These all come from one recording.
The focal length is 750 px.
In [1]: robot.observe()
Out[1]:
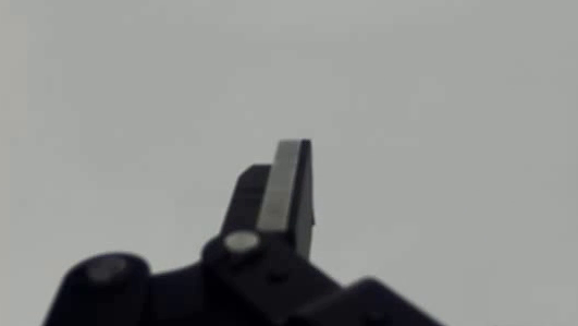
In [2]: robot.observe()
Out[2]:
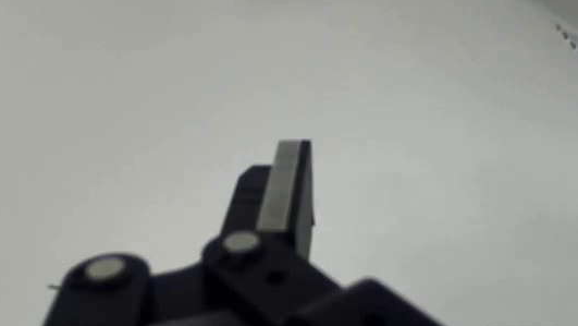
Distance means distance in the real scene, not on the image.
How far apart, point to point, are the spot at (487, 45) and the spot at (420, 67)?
Approximately 1.7 cm.
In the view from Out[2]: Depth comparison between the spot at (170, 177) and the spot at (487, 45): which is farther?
The spot at (170, 177).
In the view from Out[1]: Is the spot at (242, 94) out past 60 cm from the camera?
No.
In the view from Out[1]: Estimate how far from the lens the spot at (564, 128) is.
Approximately 21.9 cm.
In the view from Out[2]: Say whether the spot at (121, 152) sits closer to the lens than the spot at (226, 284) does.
No.
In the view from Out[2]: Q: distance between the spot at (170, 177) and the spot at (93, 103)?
Approximately 3.1 cm.
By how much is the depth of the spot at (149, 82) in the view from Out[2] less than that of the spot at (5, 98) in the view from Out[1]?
8.5 cm.
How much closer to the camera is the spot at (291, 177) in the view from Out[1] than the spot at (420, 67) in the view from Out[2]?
3.3 cm.
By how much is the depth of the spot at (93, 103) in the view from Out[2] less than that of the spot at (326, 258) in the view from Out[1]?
3.8 cm.
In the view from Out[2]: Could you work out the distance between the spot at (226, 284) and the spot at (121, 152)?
Approximately 13.0 cm.
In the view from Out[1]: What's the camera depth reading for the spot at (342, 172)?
Approximately 25.1 cm.
